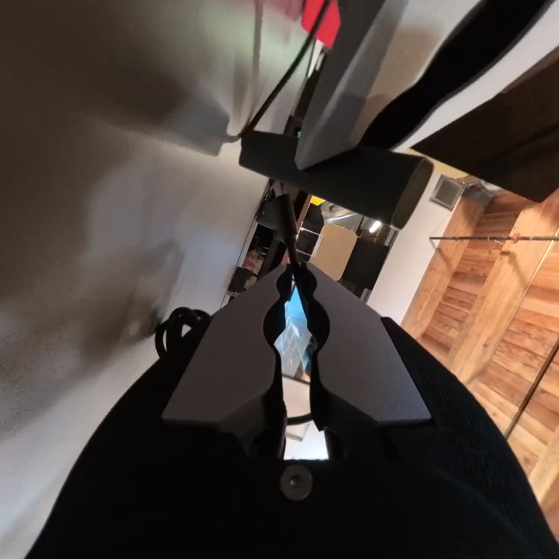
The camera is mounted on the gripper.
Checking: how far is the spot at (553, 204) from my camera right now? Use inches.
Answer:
105.0 inches
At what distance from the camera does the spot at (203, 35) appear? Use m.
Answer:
0.090 meters
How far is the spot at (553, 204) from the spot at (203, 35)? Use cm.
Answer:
387.3 centimeters
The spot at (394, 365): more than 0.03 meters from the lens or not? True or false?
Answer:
true
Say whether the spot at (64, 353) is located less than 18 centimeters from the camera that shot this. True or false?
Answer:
true
